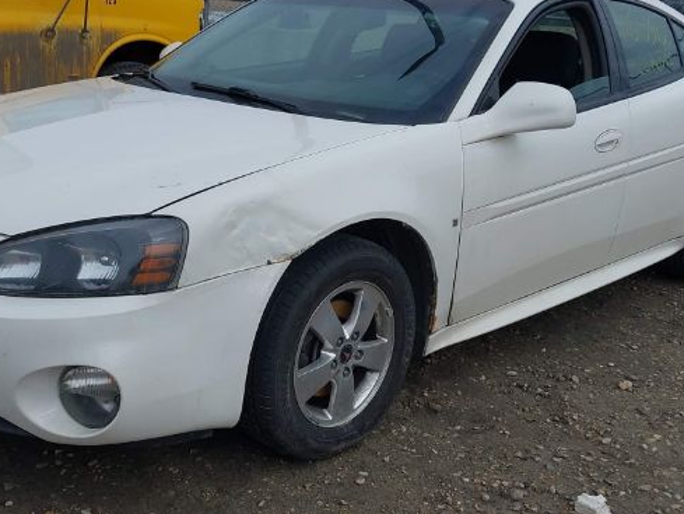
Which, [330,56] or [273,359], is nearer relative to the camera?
[273,359]

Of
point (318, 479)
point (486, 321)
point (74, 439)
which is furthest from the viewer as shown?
point (486, 321)

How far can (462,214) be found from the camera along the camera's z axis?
344 cm

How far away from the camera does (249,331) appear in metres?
2.79

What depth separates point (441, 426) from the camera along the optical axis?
3.56m

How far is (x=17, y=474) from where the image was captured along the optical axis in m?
3.01

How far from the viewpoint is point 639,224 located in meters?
4.47

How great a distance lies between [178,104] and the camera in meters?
3.59

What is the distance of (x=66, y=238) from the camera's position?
8.51 feet

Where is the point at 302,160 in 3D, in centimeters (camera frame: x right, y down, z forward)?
(-12, -29, 298)

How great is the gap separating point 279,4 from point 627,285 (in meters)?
2.33

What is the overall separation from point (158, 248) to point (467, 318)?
144cm

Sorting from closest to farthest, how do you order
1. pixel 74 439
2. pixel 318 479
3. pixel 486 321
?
pixel 74 439, pixel 318 479, pixel 486 321

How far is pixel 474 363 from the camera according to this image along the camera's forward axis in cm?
414

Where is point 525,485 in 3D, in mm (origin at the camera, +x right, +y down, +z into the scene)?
(574, 718, 3224)

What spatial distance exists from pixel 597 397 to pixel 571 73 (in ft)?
4.29

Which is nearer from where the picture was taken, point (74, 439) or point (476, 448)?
point (74, 439)

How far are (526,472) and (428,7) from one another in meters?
1.84

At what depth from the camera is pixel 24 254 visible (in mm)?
2582

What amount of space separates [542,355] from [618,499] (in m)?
1.15

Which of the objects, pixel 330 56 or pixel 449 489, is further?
pixel 330 56

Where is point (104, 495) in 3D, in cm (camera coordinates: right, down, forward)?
(-71, 71, 294)

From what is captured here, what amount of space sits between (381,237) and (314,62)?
0.92 metres
